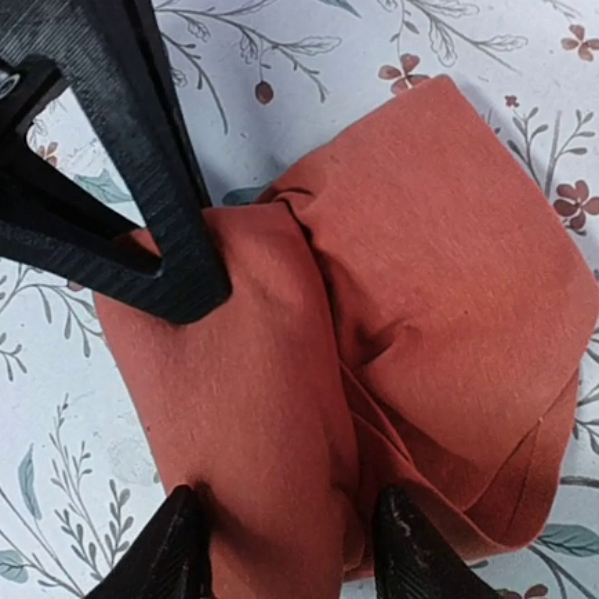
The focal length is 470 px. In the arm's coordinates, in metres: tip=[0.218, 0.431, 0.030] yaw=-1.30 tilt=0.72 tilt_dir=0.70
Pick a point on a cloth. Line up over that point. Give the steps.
Cloth: pixel (399, 336)
Going straight down, the gripper lands at: (287, 504)
Offset right in the image ≈ 0.024 m
Offset up in the image ≈ 0.037 m
Image right, in the arm's axes = (cos(yaw), sin(yaw)) = (cos(-1.30), sin(-1.30)) = (0.267, -0.964)
Image up, in the arm's axes = (-sin(yaw), cos(yaw)) = (0.964, 0.267)
Move = offset right × image right + offset up × image up = 0.024 × (0.267, -0.964) + 0.037 × (0.964, 0.267) = (0.042, -0.013) m
Target = tip + move = (0.218, 0.431) + (0.042, -0.013) = (0.260, 0.418) m
Length of the move = √(0.042² + (-0.013)²) = 0.044 m
Lined up already (within 0.02 m)? 0.044 ≥ 0.02, so no
